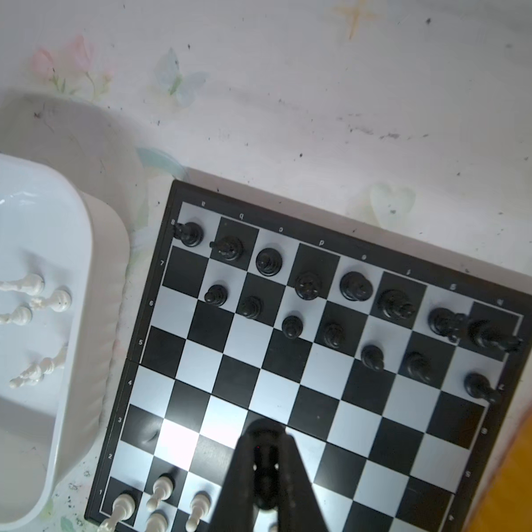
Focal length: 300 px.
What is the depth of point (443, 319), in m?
0.202
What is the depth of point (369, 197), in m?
0.230
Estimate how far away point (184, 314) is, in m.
0.238
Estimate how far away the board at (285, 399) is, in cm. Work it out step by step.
True size ~ 28.0 cm
Endpoints: (129, 349), (486, 463)
Size in the image = sqrt((486 - 129)**2 + (463 - 349)**2) = 375 px
Distance from the camera = focal length * true size / size in the image = 300 * 28.0 / 375 = 22.4 cm
